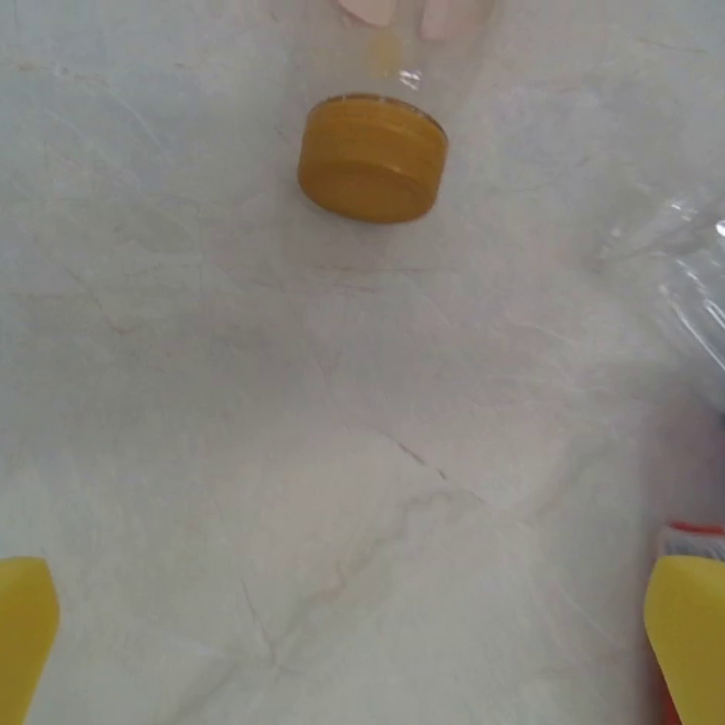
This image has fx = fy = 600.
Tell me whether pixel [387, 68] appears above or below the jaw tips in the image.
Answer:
Above
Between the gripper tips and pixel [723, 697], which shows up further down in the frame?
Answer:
Pixel [723, 697]
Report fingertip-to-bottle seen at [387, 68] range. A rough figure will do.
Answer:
Approx. 18 centimeters
